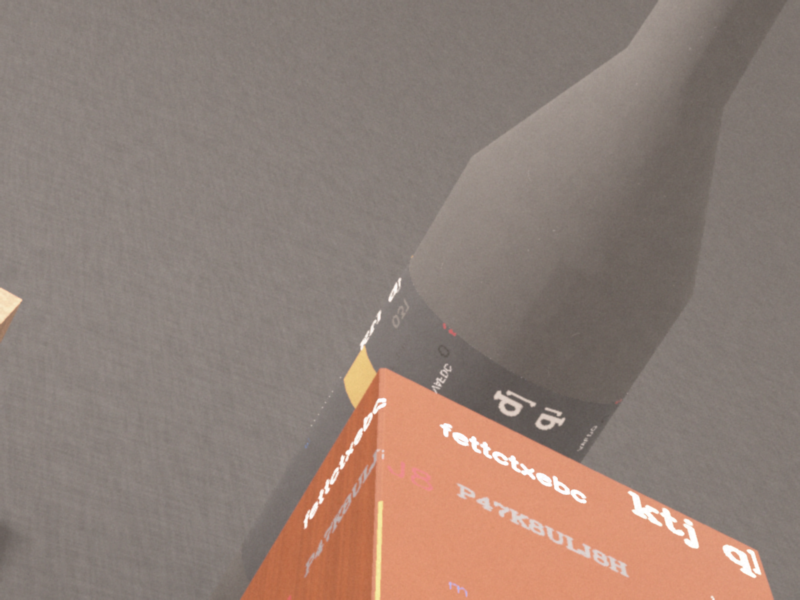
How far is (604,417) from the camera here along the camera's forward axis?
0.516 metres

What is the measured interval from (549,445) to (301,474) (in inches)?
3.13

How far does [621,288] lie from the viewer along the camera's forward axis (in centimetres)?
48.4

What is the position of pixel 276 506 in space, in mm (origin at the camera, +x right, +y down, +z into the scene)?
(-38, 64, 546)

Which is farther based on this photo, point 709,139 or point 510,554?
point 709,139

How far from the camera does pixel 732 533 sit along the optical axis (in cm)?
87.6

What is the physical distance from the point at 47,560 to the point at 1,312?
89mm

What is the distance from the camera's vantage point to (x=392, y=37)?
1.352 m

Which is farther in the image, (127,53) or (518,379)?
(127,53)

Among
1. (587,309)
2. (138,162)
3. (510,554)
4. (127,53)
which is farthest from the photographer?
(127,53)

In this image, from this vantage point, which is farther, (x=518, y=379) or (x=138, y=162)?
(x=138, y=162)

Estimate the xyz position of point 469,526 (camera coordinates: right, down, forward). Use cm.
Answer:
(1.0, 3.3, 25.9)

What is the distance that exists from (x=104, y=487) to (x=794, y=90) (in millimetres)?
1584

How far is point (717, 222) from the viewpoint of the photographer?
1.375m

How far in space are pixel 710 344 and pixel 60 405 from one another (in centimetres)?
55.5

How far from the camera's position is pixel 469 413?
0.960 feet

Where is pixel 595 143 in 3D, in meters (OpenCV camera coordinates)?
(0.054, -0.043, 0.484)

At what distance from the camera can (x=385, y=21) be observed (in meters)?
1.382

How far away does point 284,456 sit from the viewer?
71.2cm

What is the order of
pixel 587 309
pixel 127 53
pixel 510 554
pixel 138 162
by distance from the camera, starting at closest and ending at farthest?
pixel 510 554 < pixel 587 309 < pixel 138 162 < pixel 127 53

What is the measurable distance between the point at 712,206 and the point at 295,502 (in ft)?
3.044

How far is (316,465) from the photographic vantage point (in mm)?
531

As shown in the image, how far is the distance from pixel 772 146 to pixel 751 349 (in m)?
0.630
